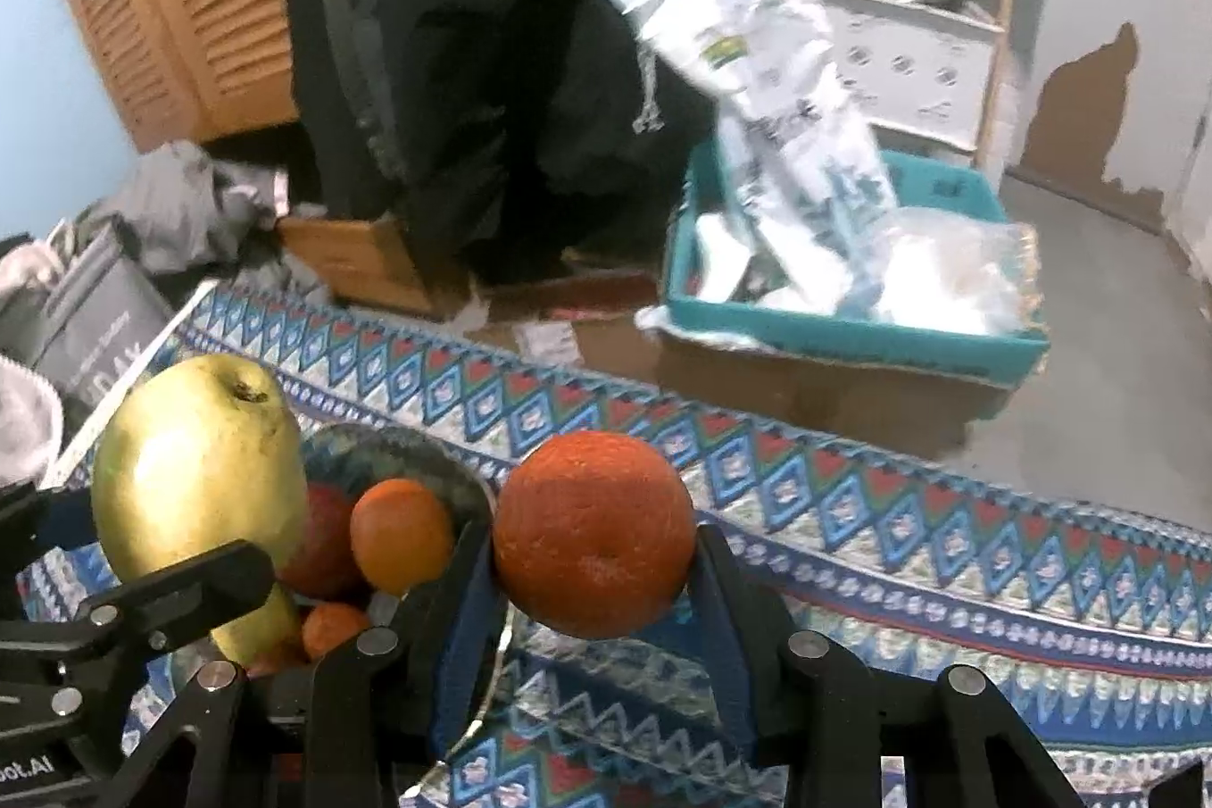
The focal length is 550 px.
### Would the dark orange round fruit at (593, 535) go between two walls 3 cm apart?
No.

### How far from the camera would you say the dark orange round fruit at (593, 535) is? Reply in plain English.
10.1 cm or so.

